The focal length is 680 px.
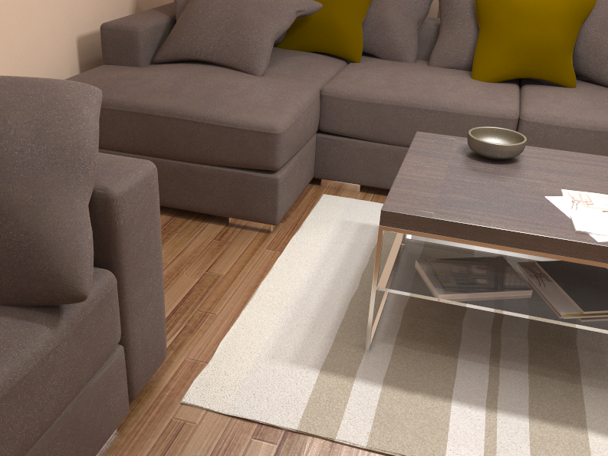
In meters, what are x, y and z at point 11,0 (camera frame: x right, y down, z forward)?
(-1.43, -1.11, 3.32)

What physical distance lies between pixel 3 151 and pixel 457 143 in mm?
1800

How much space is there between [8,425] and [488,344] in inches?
66.7

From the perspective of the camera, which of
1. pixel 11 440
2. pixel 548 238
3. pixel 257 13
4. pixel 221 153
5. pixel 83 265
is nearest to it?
pixel 11 440

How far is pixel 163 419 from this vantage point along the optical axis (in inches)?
80.8

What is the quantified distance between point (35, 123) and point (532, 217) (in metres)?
1.49

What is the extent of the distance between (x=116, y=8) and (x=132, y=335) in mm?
2944

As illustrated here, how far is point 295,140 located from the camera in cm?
318

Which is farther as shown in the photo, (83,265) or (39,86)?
(39,86)

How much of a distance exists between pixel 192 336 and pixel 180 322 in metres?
0.11

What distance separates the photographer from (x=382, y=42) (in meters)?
4.14

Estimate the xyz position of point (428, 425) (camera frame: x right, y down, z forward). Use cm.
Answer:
(38, 61, 208)

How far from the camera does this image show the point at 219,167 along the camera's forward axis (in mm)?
3136

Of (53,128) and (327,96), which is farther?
(327,96)

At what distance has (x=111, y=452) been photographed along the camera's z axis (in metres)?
1.92

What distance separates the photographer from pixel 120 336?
1.91 m

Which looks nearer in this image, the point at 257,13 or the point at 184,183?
the point at 184,183

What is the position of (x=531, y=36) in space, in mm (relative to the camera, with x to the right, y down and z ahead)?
(1196, -1007, 3631)

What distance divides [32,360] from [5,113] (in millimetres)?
607

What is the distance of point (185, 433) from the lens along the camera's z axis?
201 centimetres

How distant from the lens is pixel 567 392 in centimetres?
227

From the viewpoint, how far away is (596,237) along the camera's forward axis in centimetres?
206

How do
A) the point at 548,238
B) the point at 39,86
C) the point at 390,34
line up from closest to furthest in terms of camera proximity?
the point at 39,86
the point at 548,238
the point at 390,34
